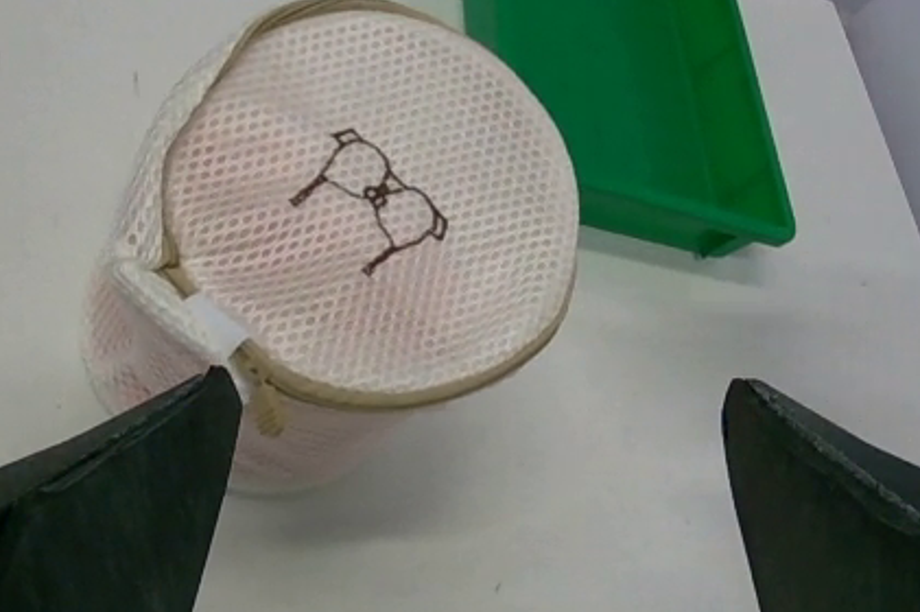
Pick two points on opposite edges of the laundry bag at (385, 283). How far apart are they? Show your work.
Real span ≈ 15.3 cm
Edge pixels: (149, 136), (518, 366)
Apparent span = √((518 - 149)² + (366 - 136)²) = 435 px
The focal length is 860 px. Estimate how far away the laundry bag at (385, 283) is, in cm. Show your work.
Distance = focal length × real span / apparent span = 860 × 15.3 / 435 = 30.2 cm
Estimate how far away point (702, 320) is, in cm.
61.6
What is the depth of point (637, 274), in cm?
59.8
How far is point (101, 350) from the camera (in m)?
0.364
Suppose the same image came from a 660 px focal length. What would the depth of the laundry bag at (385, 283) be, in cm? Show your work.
Distance = focal length × real span / apparent span = 660 × 15.3 / 435 = 23.2 cm
